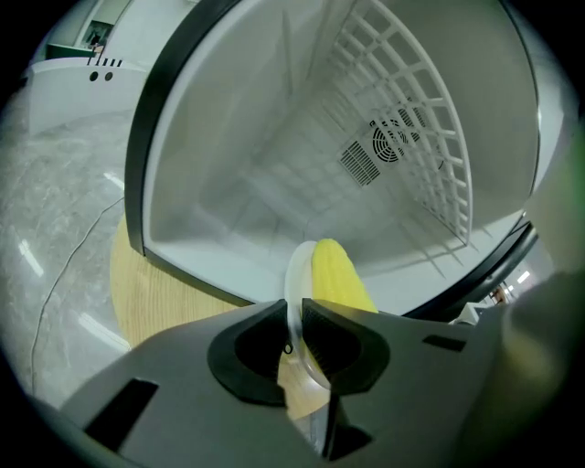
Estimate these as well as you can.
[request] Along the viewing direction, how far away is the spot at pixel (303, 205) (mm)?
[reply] It's about 290 mm away.
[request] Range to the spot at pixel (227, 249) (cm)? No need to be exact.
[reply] The depth is 14 cm.
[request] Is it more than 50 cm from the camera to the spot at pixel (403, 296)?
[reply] no
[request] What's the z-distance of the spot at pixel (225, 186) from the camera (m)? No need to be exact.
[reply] The depth is 0.18 m.
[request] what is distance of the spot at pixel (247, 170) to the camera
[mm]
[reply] About 236 mm.
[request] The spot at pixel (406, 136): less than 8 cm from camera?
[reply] no
